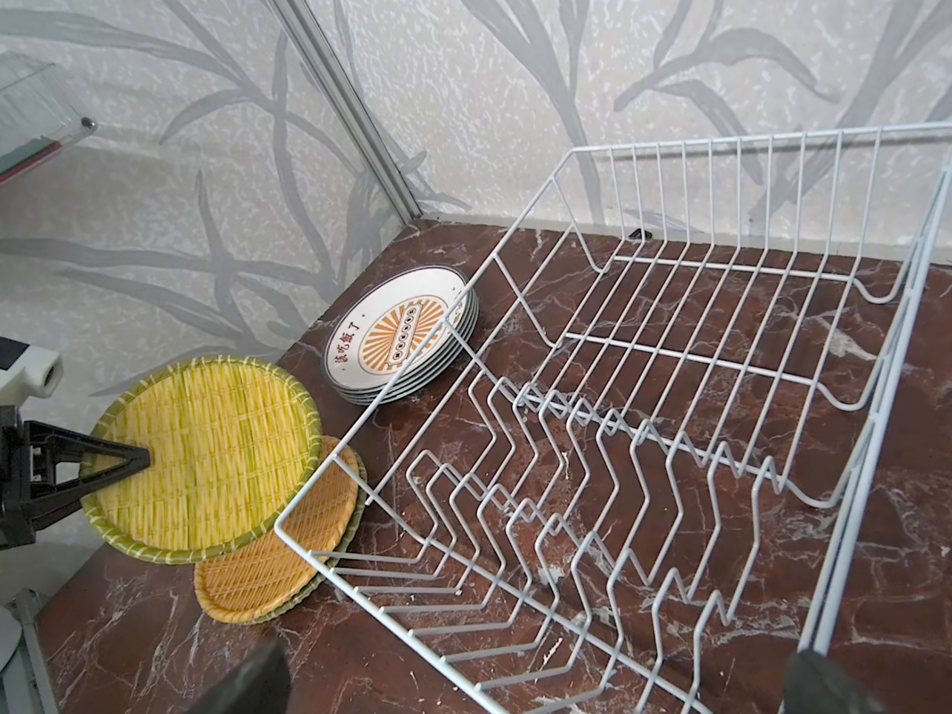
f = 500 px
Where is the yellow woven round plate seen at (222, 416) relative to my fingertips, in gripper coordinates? left 27.9 cm, down 13.6 cm, forward 32.5 cm
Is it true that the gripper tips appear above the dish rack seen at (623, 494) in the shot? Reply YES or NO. NO
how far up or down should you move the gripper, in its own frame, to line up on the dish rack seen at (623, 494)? down 16.6 cm
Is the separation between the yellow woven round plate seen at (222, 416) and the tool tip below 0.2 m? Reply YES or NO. NO
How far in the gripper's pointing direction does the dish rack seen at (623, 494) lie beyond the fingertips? about 26.2 cm
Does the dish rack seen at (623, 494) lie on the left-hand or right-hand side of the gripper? right
